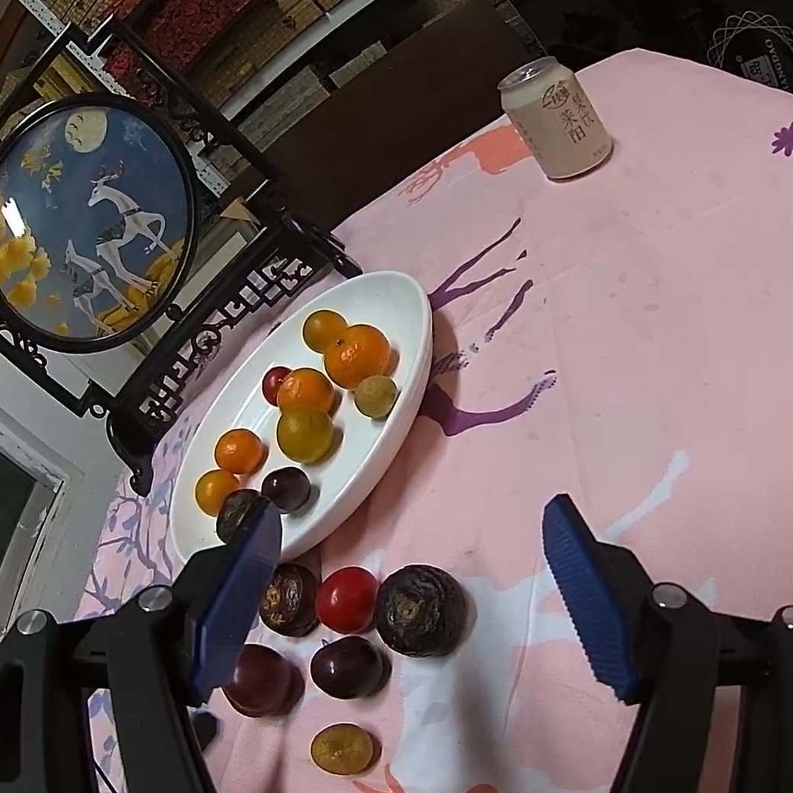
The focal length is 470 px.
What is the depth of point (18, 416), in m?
1.048
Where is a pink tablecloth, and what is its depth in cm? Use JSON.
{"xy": [728, 341], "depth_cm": 17.0}
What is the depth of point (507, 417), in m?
0.234
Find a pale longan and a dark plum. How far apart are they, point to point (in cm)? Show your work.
Pale longan: at (376, 396), depth ≈ 27.5 cm
Dark plum: at (287, 487), depth ≈ 26.3 cm
Gap in the image plane ≈ 7.4 cm
Depth gap = 27.5 - 26.3 = 1.2 cm
Straight-line distance = sqrt(gap in the image plane^2 + depth gap^2) = sqrt(7.4^2 + 1.2^2) = 7.5 cm
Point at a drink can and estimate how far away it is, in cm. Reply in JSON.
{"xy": [556, 115], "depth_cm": 29.7}
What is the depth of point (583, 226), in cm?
28.6
